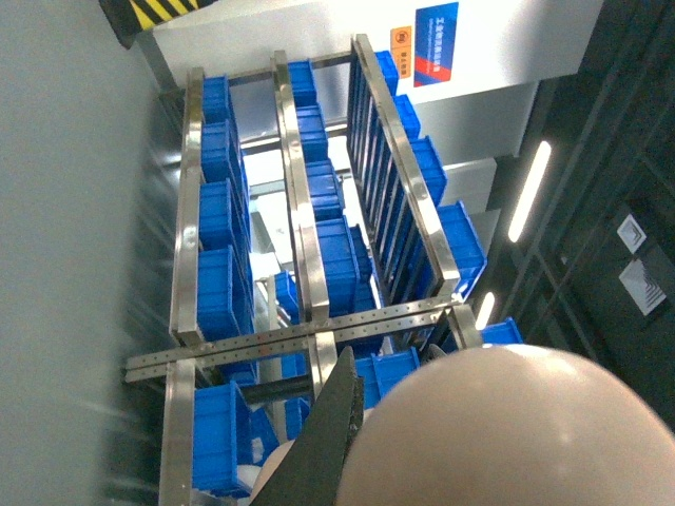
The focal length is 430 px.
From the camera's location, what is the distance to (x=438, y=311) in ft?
5.899

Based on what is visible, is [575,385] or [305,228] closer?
[575,385]

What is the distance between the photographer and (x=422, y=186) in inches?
79.10

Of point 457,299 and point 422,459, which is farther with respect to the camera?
point 457,299

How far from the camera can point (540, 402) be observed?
0.223 ft

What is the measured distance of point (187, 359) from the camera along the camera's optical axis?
1661mm

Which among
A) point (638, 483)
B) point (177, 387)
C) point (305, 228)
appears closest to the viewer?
point (638, 483)

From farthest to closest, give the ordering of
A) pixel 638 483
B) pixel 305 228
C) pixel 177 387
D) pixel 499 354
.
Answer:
pixel 305 228
pixel 177 387
pixel 499 354
pixel 638 483

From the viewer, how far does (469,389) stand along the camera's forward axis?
0.073m

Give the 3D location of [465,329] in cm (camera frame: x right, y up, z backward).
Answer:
(44.6, -25.3, -161.3)

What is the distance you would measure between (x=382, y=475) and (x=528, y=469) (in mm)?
22

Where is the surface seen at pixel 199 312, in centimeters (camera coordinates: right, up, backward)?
(-62.9, -21.1, -180.1)

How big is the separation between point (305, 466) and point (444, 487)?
0.022 metres

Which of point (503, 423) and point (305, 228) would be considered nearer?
point (503, 423)

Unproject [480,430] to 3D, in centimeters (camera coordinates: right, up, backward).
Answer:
(2.1, -2.6, -6.6)

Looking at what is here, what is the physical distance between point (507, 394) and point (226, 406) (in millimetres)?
1663

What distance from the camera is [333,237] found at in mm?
1952

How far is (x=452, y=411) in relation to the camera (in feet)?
0.232

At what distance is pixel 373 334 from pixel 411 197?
26.28 inches

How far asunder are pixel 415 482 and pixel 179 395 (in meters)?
1.713

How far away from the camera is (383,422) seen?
2.98 inches

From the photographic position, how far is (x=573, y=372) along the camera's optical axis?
0.073 meters
